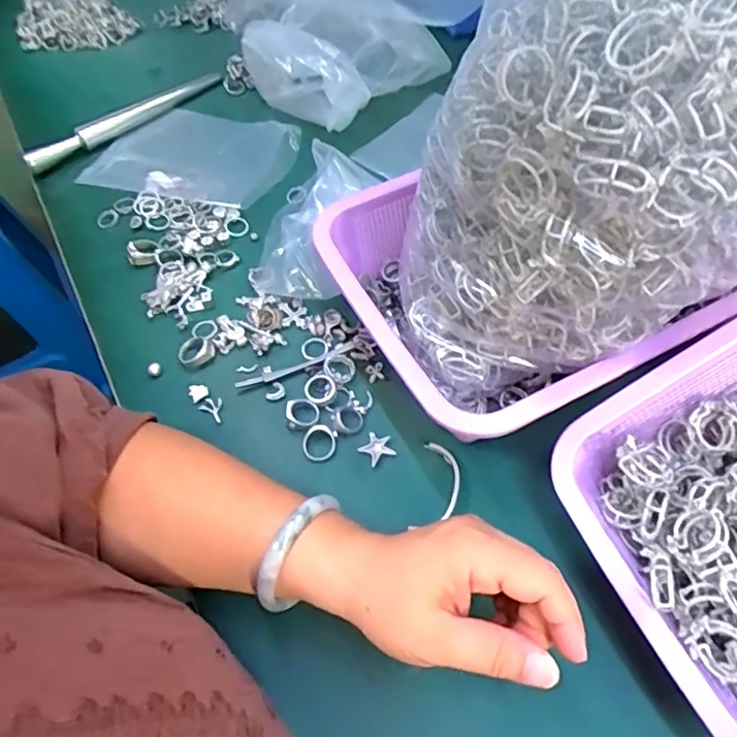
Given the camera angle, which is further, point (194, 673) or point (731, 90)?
point (194, 673)

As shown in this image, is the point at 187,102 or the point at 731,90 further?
the point at 187,102

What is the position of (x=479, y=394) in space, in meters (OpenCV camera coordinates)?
(0.074, 0.018, 0.382)

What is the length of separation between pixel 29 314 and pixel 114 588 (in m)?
0.895

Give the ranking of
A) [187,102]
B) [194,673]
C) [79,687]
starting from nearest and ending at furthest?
[79,687] → [194,673] → [187,102]

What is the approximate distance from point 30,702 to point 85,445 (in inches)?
5.51

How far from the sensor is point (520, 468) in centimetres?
39.8

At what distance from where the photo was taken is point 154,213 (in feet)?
1.746

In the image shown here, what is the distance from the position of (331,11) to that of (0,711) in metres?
0.642

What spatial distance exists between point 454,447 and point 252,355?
0.564 ft

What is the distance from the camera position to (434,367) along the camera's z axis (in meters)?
0.378

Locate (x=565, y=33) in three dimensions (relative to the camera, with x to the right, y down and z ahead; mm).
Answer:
(82, -141, 240)

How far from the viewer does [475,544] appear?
26.2cm

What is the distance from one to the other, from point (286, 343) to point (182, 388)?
0.283ft

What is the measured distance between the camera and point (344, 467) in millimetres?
397

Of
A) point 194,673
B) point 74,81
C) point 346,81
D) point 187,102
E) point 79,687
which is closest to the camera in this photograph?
point 79,687

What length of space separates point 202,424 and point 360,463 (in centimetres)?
12.0

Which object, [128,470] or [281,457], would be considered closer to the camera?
[128,470]

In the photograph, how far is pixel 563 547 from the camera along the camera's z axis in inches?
14.54

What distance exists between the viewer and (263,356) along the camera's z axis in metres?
0.448

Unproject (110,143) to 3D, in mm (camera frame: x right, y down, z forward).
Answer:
(-266, -232, 591)

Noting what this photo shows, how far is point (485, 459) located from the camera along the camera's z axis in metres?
0.398

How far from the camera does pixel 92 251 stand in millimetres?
516
